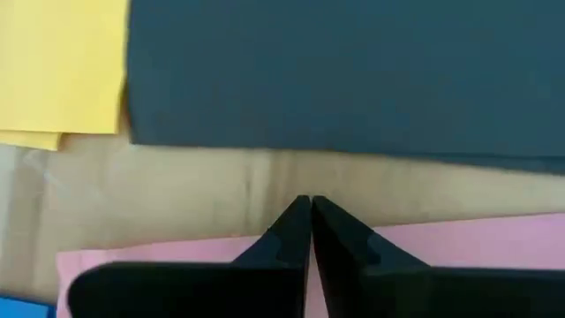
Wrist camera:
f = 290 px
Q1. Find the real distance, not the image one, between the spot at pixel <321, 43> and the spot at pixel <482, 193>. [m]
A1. The distance of the spot at pixel <321, 43> from the spot at pixel <482, 193> is about 0.080 m.

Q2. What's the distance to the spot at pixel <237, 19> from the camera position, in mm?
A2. From the viewpoint of this photo, the spot at pixel <237, 19> is 110 mm away.

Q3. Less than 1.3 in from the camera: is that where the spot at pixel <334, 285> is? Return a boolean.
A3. false

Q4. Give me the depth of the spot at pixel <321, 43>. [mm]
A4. The distance between the lens and the spot at pixel <321, 43> is 107 mm.

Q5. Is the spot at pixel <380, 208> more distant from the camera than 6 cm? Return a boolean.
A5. true

